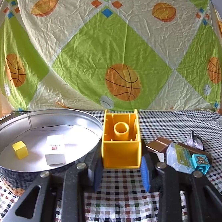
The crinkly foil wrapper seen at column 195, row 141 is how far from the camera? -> 0.243 m
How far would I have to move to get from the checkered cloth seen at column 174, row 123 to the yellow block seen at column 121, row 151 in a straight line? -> 0.420 m
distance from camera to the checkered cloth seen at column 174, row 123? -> 0.437 m
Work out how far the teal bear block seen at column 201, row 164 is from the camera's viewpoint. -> 0.164 m
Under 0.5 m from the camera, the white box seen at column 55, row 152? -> yes
